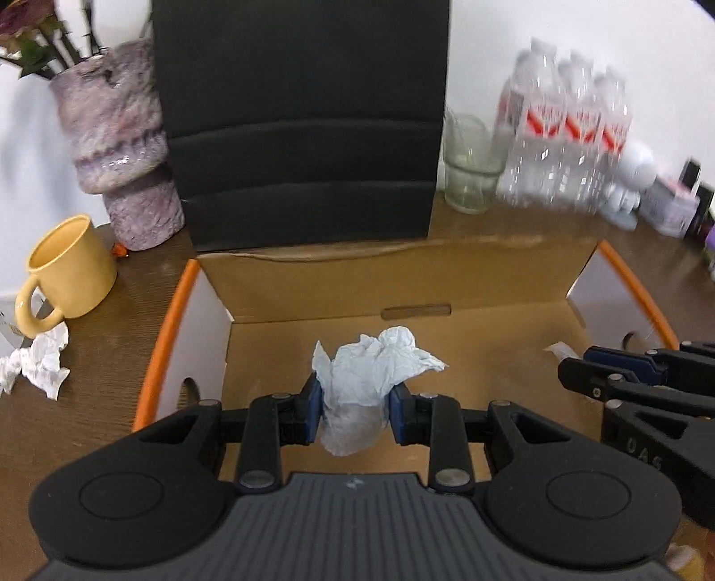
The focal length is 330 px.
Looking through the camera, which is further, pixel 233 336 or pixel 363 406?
pixel 233 336

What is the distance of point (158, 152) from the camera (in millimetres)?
282

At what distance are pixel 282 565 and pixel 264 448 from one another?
0.118 feet

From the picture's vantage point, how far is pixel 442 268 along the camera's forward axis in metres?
0.243

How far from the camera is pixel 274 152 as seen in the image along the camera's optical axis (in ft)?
0.912

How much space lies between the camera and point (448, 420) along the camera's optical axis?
0.087 meters

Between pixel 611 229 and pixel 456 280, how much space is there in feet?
1.103

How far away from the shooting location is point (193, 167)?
0.904 ft

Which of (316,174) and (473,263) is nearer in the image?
(473,263)

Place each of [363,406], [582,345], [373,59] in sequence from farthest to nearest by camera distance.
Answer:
1. [582,345]
2. [373,59]
3. [363,406]

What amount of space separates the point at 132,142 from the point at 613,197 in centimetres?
64.5

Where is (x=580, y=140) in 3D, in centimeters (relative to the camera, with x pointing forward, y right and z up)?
(32.1, 28.6, 20.4)

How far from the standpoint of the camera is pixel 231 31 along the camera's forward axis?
7.64 inches

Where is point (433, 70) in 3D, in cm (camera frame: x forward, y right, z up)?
(22.6, 6.4, 19.1)

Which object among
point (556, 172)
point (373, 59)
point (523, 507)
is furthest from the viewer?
point (556, 172)

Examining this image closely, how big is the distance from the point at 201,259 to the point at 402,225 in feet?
0.675

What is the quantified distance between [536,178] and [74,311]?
0.590 m

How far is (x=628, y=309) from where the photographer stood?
0.202 metres

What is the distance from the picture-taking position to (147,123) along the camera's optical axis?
0.255 metres

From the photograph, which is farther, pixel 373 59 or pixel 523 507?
pixel 373 59

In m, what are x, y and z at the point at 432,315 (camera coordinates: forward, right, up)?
(0.273, 0.063, -0.013)

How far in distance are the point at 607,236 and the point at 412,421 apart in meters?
0.447

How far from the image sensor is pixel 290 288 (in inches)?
9.63
